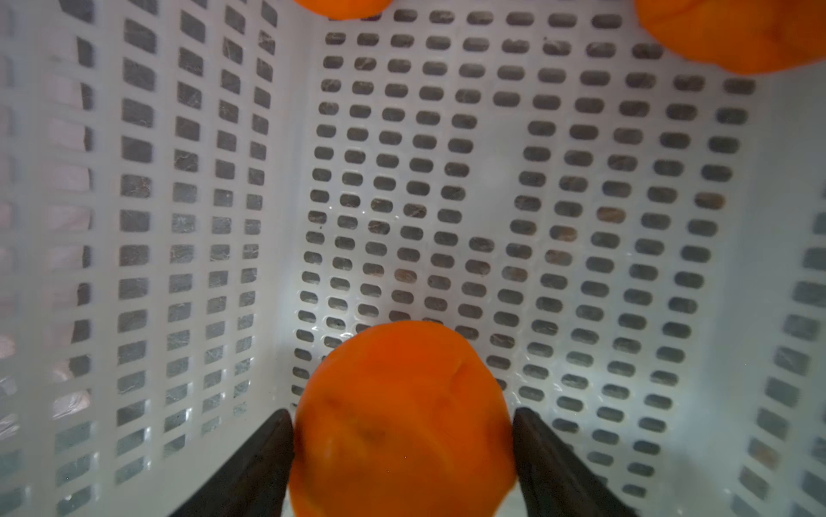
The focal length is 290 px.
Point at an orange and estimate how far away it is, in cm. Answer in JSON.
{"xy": [402, 421], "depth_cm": 7.9}
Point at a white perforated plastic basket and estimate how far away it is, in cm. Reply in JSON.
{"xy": [273, 178], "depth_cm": 14.0}
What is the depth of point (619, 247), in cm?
12.0
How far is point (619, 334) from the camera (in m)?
0.124
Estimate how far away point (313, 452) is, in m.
0.084
